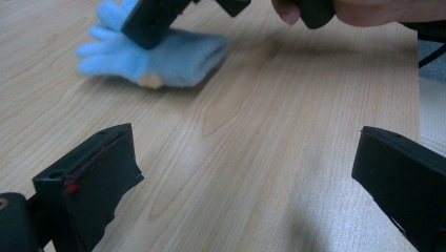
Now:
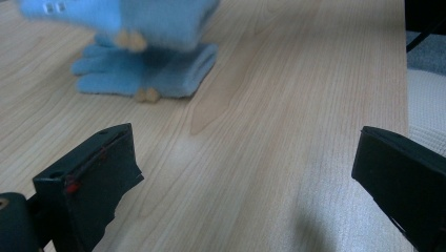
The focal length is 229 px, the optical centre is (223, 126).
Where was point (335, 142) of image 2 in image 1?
[345, 149]
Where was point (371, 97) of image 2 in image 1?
[383, 105]
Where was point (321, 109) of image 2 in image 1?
[332, 116]
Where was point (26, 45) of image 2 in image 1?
[41, 42]
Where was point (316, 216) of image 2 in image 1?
[326, 223]
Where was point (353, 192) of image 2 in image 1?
[364, 200]
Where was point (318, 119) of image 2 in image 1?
[329, 125]
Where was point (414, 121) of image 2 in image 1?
[426, 131]
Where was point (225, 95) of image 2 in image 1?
[237, 98]
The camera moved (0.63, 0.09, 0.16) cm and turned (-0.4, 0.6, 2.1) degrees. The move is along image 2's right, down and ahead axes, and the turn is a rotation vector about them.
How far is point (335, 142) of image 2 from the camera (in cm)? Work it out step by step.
In image 1: (345, 149)
Lens distortion: small
Without the rotation = (345, 149) rotated by (0.4, -0.6, -2.1) degrees = (343, 143)
Shift in x = 343 - 335 = 8 px, too small to triangulate
Depth ~ 14.3 cm
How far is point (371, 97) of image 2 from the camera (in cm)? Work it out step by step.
In image 1: (383, 105)
Lens distortion: small
Without the rotation = (383, 105) rotated by (0.4, -0.6, -2.1) degrees = (379, 98)
Shift in x = 379 - 371 = 8 px, too small to triangulate
Depth ~ 16.4 cm
